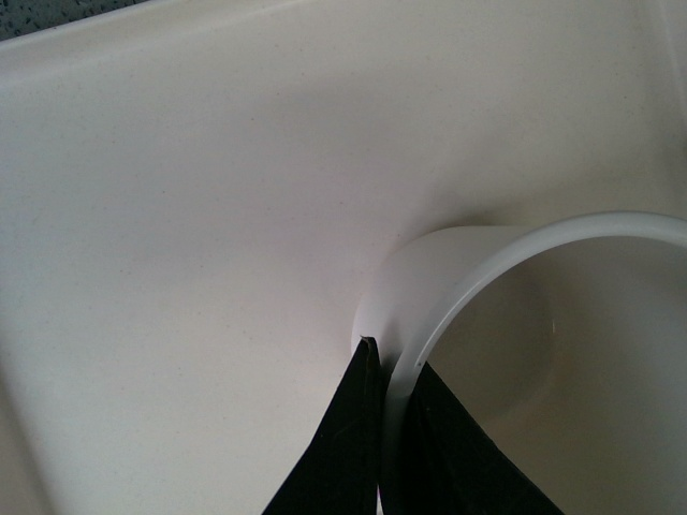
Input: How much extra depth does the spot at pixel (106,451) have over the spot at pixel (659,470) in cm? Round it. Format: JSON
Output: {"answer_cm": 5}
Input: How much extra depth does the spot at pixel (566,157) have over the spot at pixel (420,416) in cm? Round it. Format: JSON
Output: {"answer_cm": 10}
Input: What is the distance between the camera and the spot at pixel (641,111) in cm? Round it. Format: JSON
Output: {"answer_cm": 17}
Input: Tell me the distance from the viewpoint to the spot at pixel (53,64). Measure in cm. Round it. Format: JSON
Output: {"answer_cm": 16}
